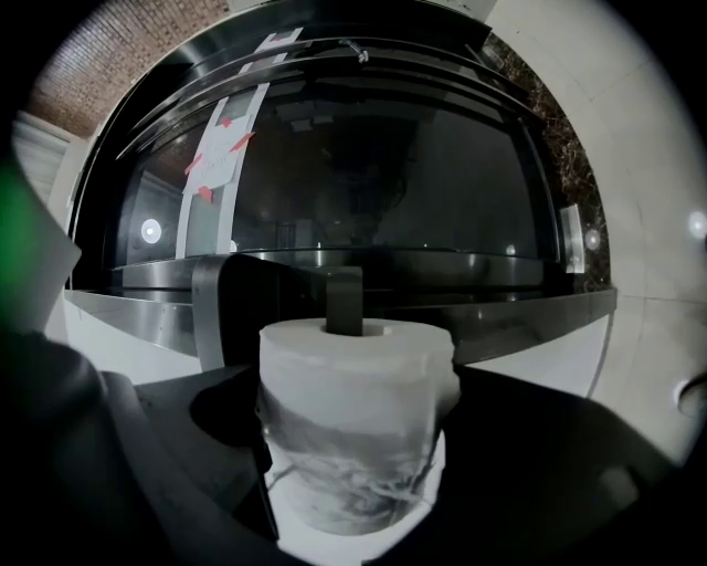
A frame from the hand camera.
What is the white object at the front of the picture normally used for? It is normally used for wiping and cleaning.
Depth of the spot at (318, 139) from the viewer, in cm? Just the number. 38.6
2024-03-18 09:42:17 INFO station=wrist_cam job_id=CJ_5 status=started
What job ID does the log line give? The job ID is CJ_5.
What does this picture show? A fisheye view shows a white paper roll held by a dark gripper in front of a glossy black panel with a paper note taped to it.
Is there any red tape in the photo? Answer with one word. Yes
